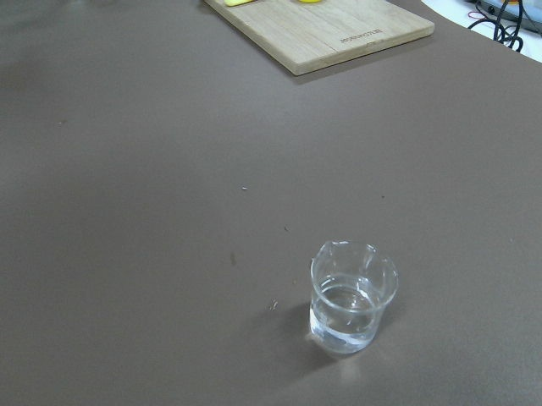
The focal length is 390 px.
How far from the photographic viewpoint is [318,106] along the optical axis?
0.48 meters

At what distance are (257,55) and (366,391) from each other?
47.3 centimetres

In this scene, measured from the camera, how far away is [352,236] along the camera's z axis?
1.098 feet

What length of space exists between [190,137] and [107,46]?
292mm

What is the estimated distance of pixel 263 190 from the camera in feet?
1.23

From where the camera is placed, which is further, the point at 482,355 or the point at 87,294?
the point at 87,294

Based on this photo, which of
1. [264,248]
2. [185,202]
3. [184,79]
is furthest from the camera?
[184,79]

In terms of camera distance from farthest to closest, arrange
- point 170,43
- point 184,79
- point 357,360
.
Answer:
point 170,43 → point 184,79 → point 357,360

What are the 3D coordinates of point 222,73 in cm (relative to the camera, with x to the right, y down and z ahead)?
(-6.9, -17.8, 54.2)

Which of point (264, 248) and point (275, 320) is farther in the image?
point (264, 248)

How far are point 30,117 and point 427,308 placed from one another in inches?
18.61

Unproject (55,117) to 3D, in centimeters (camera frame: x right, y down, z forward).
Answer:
(-25.7, -9.9, 46.4)

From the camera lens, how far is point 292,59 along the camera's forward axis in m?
0.53

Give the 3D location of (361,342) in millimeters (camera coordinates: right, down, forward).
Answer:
(60, 95, 264)

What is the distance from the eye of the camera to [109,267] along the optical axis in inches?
12.24

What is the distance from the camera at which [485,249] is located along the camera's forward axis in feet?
1.07

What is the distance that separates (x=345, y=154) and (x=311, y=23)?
31.0cm

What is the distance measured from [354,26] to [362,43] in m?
0.07

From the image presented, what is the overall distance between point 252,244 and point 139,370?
126 millimetres

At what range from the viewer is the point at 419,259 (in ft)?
1.04

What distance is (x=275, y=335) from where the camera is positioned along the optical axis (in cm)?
27.1

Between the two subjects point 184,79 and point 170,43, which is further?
point 170,43

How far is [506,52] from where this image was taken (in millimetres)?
592
